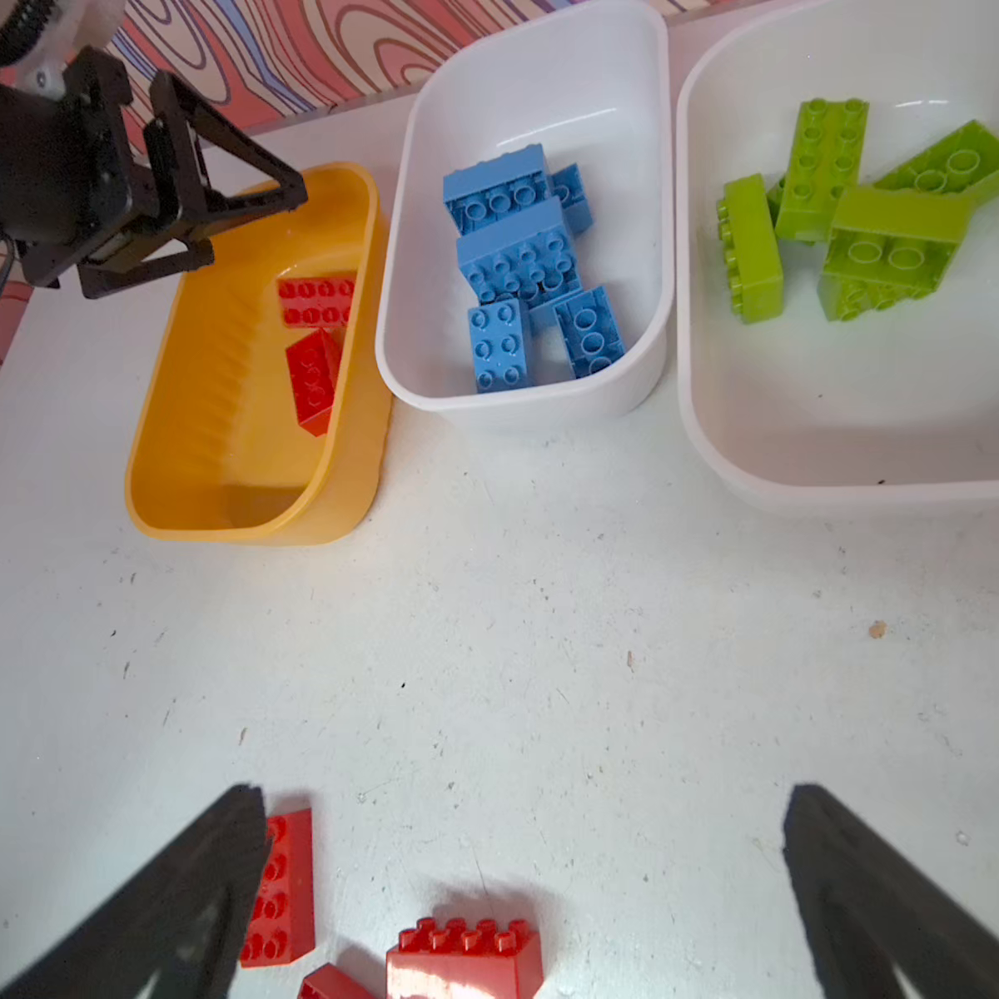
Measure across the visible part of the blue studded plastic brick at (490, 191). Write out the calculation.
True span ≈ 6.4 cm
Edges: (446, 207), (546, 172)
Span in pixels = √((546 - 446)² + (207 - 172)²) = 106 px
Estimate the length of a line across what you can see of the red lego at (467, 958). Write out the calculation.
True span ≈ 6.9 cm
Edges: (386, 958), (541, 958)
Span in pixels = 541 - 386 = 155 px
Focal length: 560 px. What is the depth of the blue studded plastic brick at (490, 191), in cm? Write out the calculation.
Distance = focal length · true span / span in pixels = 560 · 6.4 / 106 = 33.8 cm
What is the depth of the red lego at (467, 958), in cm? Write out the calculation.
Distance = focal length · true span / span in pixels = 560 · 6.9 / 155 = 24.9 cm
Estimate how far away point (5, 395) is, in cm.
57.3
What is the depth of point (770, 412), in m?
0.288
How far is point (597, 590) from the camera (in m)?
0.297
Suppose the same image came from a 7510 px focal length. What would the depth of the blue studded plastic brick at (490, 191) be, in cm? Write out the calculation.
Distance = focal length · true span / span in pixels = 7510 · 6.4 / 106 = 453.4 cm
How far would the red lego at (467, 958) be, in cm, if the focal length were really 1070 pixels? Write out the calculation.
Distance = focal length · true span / span in pixels = 1070 · 6.9 / 155 = 47.6 cm
